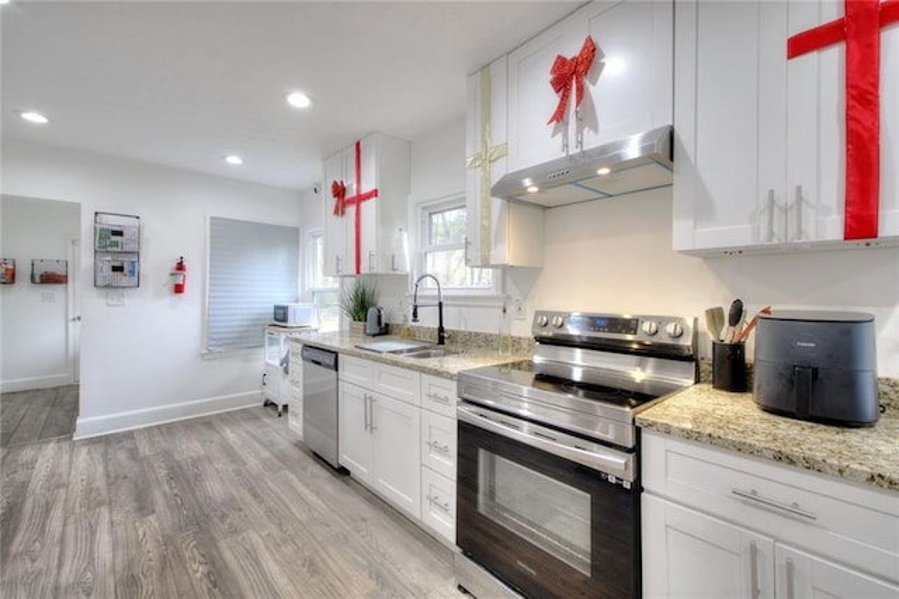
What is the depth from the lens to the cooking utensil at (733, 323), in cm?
148.1
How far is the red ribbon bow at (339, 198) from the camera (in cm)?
347.1
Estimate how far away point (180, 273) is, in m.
3.98
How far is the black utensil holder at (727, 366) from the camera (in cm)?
147.4
